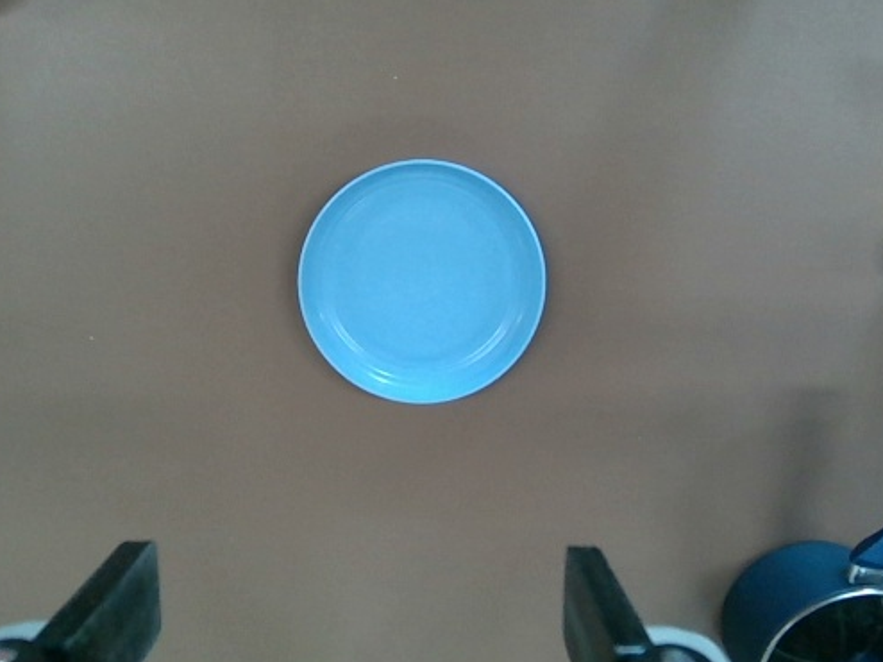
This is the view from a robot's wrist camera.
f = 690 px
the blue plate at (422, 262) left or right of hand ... right
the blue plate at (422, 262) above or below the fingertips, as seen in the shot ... above
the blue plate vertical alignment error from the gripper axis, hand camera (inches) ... 2.0 up
